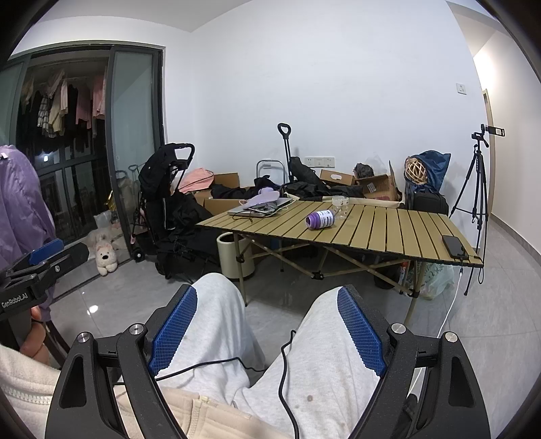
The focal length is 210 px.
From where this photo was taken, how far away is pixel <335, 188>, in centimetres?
114.2 centimetres
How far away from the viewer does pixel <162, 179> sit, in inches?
47.2 inches
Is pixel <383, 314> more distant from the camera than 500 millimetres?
Yes
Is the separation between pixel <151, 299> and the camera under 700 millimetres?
No
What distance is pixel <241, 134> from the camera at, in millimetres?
1876 millimetres
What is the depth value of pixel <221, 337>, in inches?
13.0 inches
